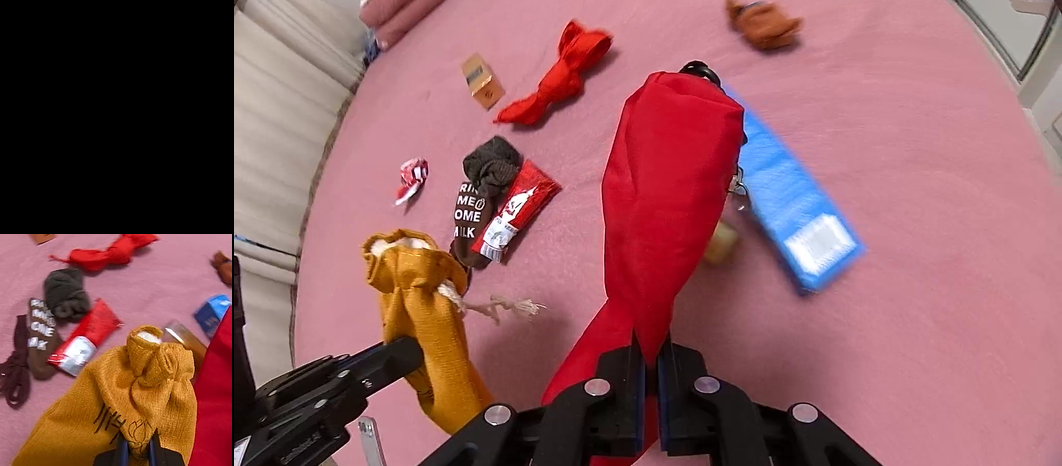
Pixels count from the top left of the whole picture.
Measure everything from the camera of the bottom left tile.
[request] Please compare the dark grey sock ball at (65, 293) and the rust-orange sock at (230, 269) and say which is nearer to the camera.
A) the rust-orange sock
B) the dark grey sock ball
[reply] B) the dark grey sock ball
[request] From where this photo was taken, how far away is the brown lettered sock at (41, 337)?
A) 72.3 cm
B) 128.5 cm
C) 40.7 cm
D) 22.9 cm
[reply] D) 22.9 cm
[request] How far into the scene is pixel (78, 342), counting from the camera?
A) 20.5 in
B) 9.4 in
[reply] B) 9.4 in
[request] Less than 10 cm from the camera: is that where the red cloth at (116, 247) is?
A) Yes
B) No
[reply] B) No
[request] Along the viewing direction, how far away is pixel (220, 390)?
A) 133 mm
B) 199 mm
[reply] B) 199 mm
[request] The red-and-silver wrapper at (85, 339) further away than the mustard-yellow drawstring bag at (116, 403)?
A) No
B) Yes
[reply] B) Yes
